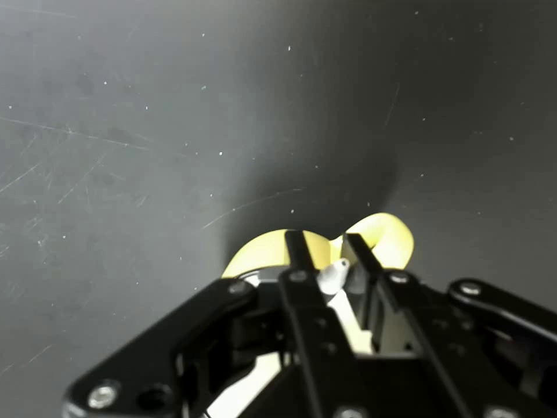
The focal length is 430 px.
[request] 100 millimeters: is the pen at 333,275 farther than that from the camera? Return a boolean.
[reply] true
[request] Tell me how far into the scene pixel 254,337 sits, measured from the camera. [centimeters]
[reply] Maybe 12.0 centimeters.
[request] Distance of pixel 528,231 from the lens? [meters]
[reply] Looks like 0.261 meters.
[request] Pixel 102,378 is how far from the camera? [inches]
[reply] Approximately 3.3 inches.
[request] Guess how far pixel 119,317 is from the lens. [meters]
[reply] I'd say 0.285 meters.
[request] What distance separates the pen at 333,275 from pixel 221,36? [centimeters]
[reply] The distance is about 15.7 centimeters.
